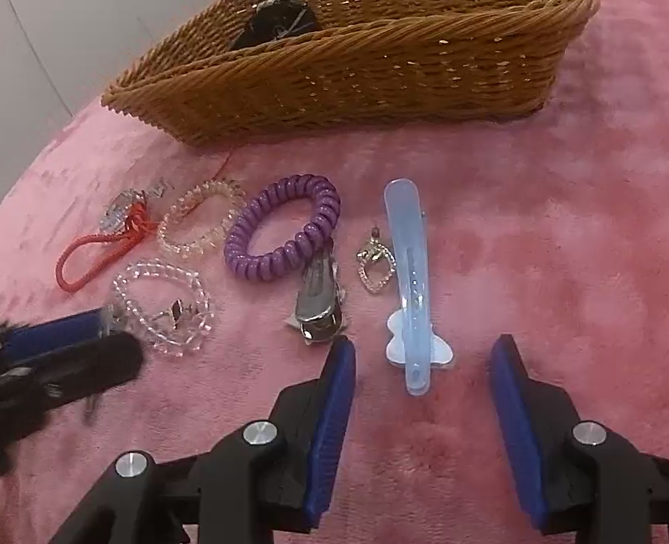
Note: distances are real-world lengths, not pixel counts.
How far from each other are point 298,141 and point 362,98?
4.7 centimetres

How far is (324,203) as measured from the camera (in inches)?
6.96

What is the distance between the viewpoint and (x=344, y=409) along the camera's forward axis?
103 mm

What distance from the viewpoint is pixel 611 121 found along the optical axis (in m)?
0.16

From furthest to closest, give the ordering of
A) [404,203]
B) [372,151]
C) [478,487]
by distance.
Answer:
[372,151]
[404,203]
[478,487]

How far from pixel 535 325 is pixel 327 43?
130 millimetres

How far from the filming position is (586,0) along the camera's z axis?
121mm

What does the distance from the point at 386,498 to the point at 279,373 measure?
0.06 m

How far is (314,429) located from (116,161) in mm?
317

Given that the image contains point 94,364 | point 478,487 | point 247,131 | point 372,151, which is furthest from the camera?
point 247,131

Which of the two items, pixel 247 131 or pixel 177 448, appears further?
pixel 247 131

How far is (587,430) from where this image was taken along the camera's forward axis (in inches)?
2.76

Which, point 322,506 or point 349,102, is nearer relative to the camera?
point 322,506

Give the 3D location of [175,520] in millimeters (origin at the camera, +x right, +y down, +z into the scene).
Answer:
(-34, 48, 73)

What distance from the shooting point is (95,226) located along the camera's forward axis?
0.27 metres

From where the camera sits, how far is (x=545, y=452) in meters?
0.07

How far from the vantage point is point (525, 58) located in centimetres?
14.7

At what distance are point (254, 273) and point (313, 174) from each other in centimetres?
6.2

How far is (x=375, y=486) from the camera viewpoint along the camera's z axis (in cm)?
10.8

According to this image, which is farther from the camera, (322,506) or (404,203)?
(404,203)

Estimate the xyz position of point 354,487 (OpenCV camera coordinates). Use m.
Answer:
(0.003, 0.059, 0.111)

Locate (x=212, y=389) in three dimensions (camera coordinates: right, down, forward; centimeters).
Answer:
(-4.4, 4.1, 14.9)

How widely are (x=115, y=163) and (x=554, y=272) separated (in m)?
0.33
